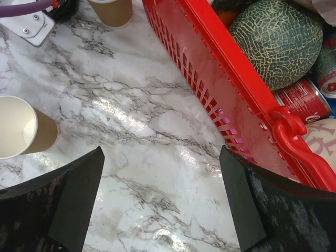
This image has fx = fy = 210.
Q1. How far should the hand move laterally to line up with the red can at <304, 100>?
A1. 194 millimetres right

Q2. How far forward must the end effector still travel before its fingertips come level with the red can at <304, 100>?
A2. Approximately 127 millimetres

